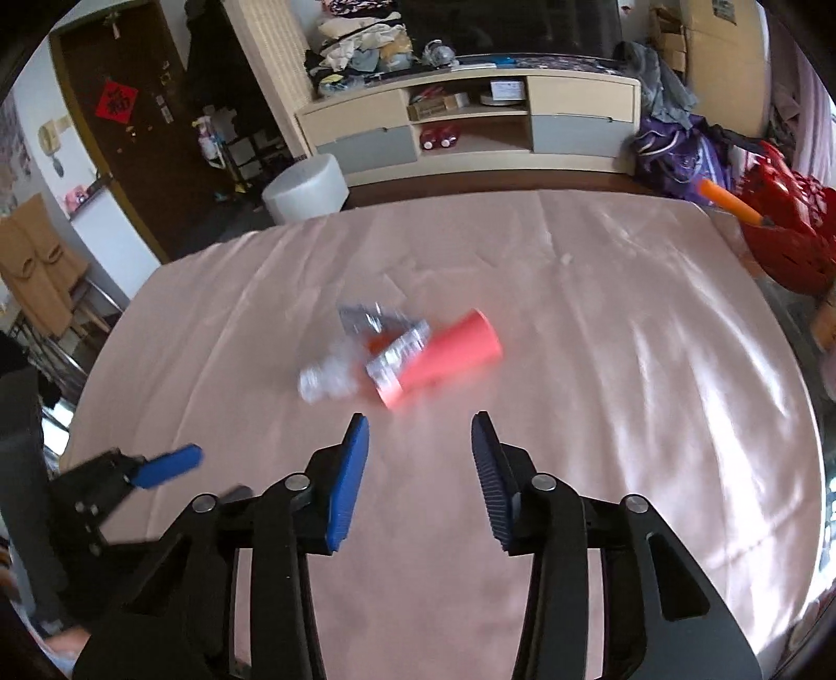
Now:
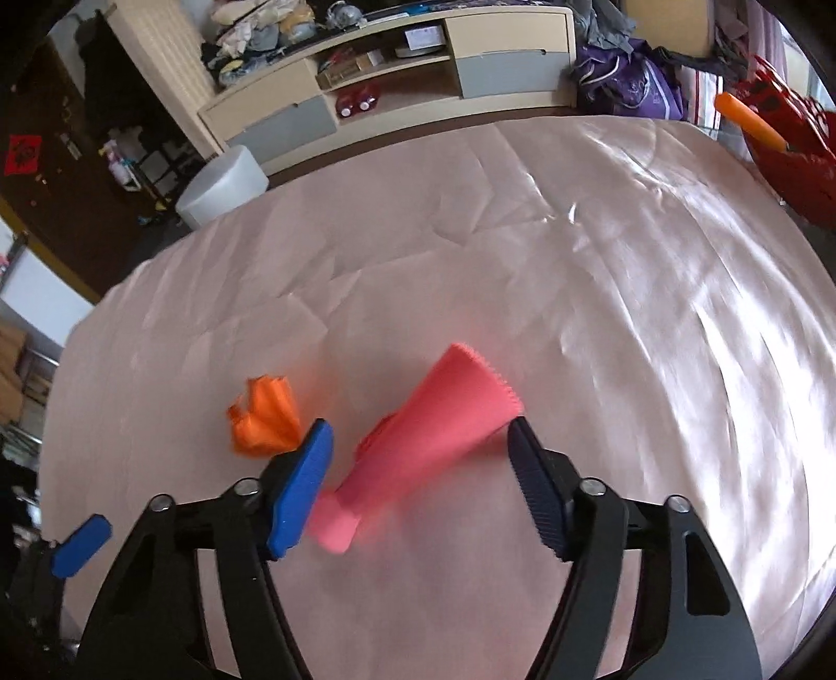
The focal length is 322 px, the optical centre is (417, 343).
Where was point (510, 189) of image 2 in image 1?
[532, 238]
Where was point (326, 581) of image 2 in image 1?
[370, 431]
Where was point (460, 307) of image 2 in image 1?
[485, 298]
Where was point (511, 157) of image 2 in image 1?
[540, 217]
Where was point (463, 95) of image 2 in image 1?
[533, 150]
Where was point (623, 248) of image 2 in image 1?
[594, 282]
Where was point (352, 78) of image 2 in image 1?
[438, 116]
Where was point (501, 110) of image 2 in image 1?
[563, 169]
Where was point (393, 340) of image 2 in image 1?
[444, 308]
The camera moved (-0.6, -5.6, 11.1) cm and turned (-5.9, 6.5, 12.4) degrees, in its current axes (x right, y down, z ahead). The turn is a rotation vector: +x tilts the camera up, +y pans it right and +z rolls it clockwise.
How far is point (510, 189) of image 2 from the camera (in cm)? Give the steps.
Match in image 1: (532, 238)
Lens distortion: too large to triangulate
Depth by eye ≈ 18.8 cm
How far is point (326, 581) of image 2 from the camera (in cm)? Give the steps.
Match in image 1: (370, 431)
Lens distortion: too large to triangulate
Depth by eye ≈ 10.8 cm
